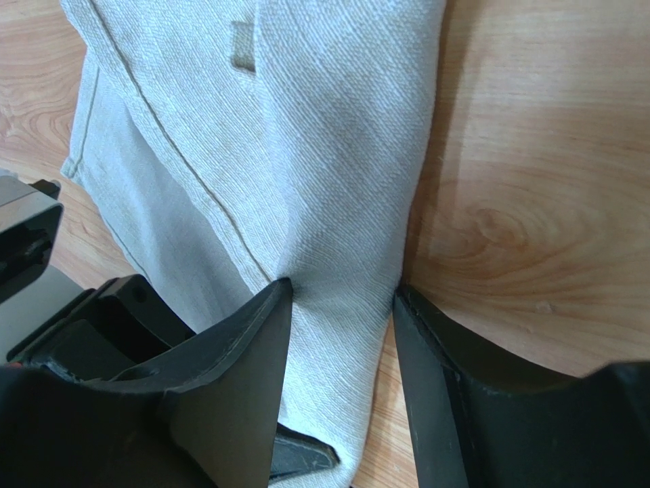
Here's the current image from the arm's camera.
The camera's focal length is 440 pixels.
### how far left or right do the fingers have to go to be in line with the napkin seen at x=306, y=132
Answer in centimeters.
1.2 cm to the left.

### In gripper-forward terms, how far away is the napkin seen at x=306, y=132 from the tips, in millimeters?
I'd say 26 mm.

